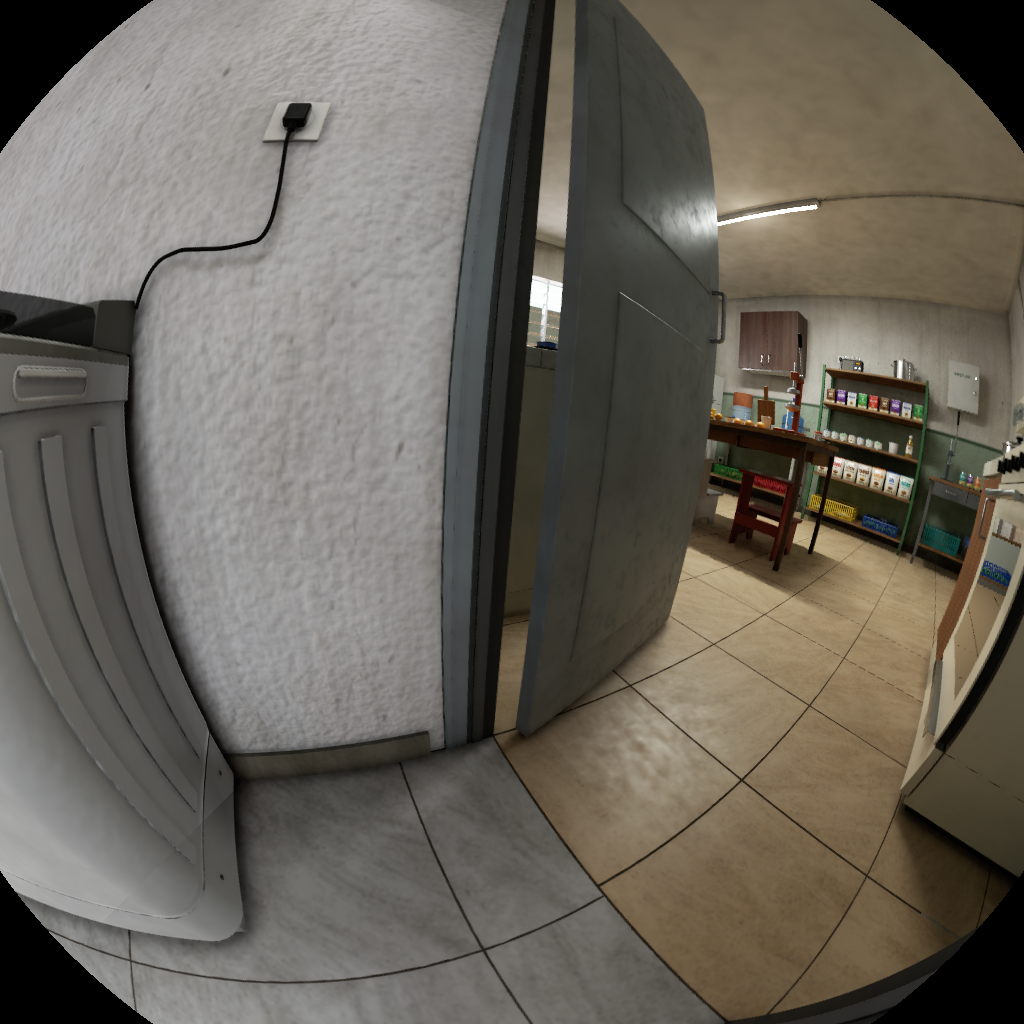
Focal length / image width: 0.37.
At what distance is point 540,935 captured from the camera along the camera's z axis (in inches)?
12.11

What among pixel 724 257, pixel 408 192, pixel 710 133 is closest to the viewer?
pixel 408 192

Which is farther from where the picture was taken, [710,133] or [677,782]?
[710,133]

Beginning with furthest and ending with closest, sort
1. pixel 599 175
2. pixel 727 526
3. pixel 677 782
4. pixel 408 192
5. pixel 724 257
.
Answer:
pixel 724 257 → pixel 727 526 → pixel 677 782 → pixel 599 175 → pixel 408 192

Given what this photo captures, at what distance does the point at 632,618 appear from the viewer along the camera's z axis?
97.8 cm

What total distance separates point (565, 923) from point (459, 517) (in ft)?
2.280

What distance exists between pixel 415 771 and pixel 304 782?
0.235 meters

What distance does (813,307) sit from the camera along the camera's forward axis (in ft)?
9.545

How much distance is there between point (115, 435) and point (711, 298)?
1.377m

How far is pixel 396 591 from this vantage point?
21.77 inches

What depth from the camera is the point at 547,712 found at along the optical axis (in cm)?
77.6

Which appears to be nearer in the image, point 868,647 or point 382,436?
point 382,436

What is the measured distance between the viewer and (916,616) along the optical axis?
116.4 centimetres

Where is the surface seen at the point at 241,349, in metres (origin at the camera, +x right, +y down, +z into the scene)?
(-0.340, -0.204, 0.358)

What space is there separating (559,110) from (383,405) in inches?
93.62

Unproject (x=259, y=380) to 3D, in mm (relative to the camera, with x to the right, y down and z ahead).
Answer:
(-319, -166, 382)

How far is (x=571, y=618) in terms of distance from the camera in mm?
721

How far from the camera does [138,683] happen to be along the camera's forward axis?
10.08 inches

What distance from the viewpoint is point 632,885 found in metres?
0.390

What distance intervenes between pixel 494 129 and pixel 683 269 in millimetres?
577

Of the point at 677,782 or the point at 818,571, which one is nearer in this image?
the point at 677,782

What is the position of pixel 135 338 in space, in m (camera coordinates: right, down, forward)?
(-0.488, -0.225, 0.274)

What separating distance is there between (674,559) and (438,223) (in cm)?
107.8
